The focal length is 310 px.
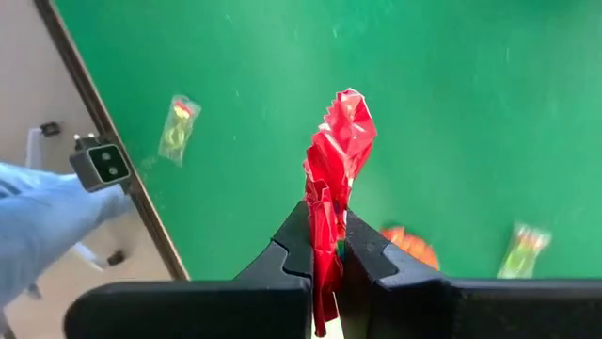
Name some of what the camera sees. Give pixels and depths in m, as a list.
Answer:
- red-wrapped candy (340, 155): 0.084 m

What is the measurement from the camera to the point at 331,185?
0.09 m

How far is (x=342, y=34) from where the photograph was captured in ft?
1.03

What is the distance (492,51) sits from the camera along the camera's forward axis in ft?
0.98

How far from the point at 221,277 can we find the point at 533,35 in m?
0.43

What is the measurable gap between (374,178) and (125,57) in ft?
1.03

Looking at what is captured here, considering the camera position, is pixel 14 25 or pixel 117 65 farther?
pixel 14 25

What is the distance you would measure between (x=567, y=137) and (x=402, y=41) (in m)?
0.19

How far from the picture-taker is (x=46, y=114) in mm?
1160

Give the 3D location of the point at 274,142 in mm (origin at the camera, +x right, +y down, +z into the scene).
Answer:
(-28, -28, 346)

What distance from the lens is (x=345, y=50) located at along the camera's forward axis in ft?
1.04

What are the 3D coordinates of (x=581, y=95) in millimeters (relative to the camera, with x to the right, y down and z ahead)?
(275, -70, 296)

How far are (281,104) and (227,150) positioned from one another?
8.2 cm

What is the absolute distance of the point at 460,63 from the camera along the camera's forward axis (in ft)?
1.00

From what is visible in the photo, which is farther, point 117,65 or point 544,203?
point 117,65

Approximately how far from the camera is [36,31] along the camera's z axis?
0.36 m

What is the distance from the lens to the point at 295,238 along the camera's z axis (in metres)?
0.08
